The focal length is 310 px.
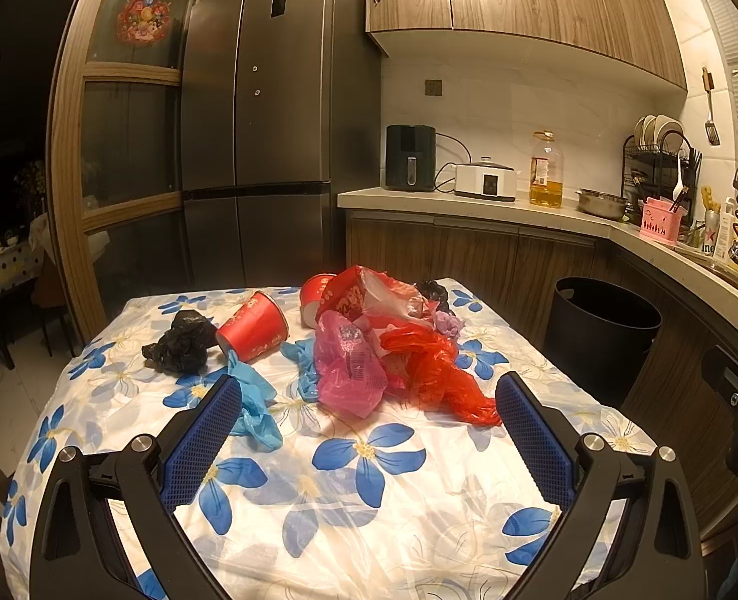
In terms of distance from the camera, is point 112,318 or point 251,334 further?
point 112,318

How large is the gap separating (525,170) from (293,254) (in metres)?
1.167

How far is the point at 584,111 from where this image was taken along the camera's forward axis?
106.4 cm

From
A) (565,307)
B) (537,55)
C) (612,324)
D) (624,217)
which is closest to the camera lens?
(612,324)

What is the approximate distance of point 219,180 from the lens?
104.2 centimetres

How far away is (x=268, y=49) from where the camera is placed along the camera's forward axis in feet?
2.555

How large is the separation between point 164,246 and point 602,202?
6.619 ft

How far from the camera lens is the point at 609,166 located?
3.693ft

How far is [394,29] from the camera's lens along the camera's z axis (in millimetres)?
916

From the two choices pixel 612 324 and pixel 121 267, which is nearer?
pixel 612 324

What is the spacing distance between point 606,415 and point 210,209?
1.356 metres

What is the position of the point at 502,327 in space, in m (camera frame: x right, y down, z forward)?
(0.237, 0.049, 0.513)

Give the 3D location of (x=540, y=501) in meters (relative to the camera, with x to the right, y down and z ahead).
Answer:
(0.159, 0.188, 0.211)

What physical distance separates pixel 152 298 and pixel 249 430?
1.666 feet

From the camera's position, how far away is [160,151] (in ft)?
3.498

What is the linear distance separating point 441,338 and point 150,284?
54.76 inches

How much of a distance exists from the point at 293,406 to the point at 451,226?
857mm

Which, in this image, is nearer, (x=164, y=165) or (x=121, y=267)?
(x=121, y=267)

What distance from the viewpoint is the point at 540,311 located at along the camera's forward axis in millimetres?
1009

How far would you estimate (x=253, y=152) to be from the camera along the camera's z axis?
954 mm

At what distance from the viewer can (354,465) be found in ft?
0.824

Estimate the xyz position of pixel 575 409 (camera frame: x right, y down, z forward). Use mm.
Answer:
(253, 135, 301)

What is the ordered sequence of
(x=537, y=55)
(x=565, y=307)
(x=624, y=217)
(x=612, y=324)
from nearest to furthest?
(x=612, y=324), (x=565, y=307), (x=537, y=55), (x=624, y=217)
